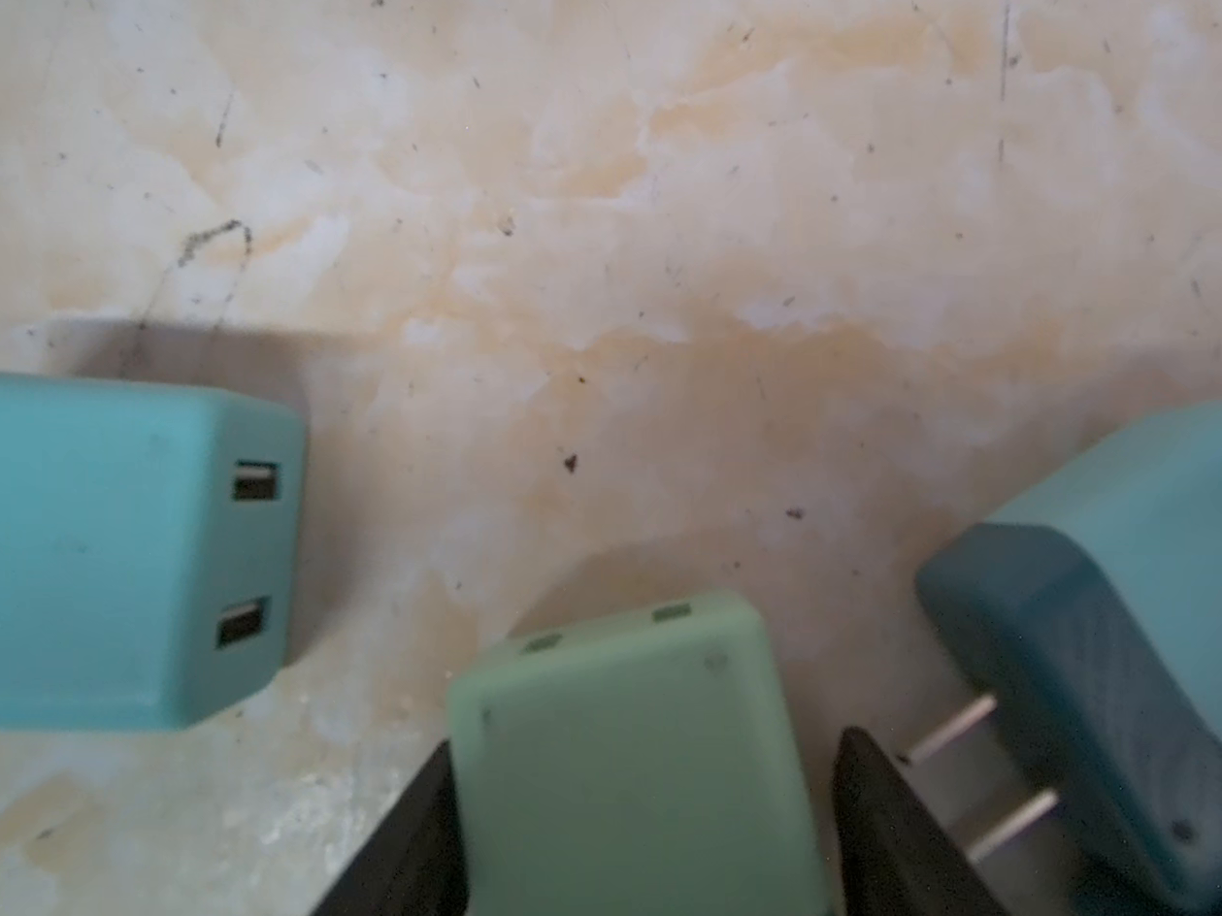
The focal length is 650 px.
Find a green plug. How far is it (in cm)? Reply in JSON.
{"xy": [638, 778], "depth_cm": 7.4}
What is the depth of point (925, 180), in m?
0.108
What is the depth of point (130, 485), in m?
0.080
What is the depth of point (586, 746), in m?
0.075
